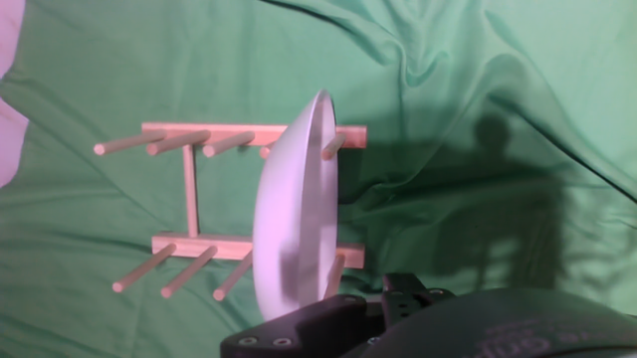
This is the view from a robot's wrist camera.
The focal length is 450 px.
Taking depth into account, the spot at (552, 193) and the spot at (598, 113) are 3in apart.
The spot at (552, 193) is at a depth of 16in.
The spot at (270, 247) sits 10in from the camera.
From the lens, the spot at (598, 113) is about 15in away.
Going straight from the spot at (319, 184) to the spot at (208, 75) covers 6in.
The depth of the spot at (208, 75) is 16in.
